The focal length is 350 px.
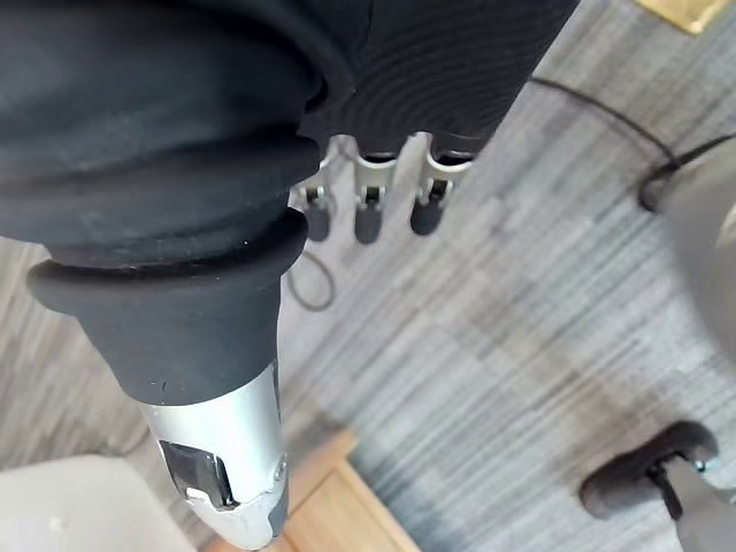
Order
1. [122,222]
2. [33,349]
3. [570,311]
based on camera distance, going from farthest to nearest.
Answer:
[33,349]
[570,311]
[122,222]

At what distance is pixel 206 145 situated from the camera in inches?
1.54

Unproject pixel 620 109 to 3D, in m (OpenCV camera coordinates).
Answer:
(0.374, -0.256, 0.491)

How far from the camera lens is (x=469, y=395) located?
616mm

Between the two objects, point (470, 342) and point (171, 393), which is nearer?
point (171, 393)

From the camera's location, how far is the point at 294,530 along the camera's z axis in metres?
0.42

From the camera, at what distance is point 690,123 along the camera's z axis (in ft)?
1.50

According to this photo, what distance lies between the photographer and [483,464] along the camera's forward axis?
615 millimetres

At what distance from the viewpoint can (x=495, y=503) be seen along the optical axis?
0.61 metres

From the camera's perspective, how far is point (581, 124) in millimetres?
514

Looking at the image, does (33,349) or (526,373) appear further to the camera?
(33,349)

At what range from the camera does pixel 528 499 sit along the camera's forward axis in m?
0.59

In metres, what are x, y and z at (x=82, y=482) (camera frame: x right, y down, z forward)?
(-0.620, 0.435, 0.780)

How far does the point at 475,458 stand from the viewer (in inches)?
24.41

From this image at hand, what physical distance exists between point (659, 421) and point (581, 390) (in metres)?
0.10

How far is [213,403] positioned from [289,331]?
0.72 metres

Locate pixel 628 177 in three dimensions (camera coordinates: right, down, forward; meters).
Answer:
(0.387, -0.160, 0.495)

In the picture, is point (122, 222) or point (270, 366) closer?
point (122, 222)

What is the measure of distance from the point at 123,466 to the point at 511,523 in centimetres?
88.8

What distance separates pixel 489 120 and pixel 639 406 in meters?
0.62

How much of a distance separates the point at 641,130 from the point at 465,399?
48.6cm

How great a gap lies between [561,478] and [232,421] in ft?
2.20

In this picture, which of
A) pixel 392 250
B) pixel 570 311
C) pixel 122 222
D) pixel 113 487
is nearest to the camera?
pixel 122 222
